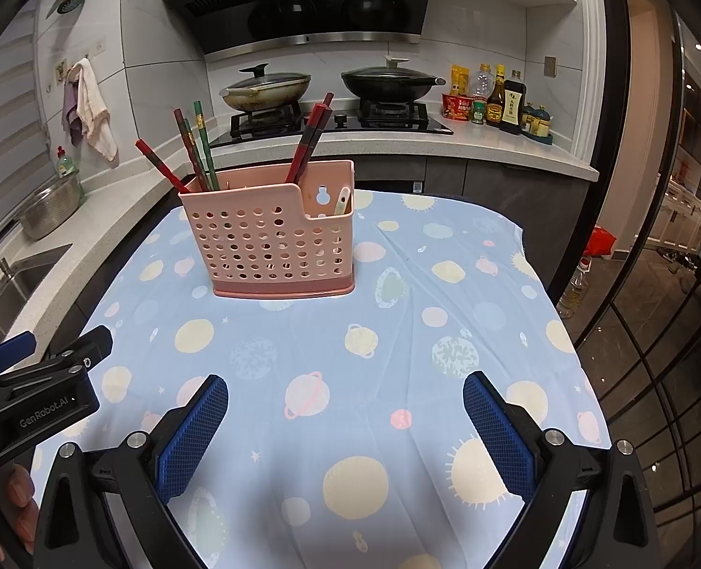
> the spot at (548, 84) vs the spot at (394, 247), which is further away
spot at (548, 84)
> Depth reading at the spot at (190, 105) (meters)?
0.858
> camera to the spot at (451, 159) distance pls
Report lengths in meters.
0.709
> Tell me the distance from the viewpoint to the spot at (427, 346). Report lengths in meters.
0.287
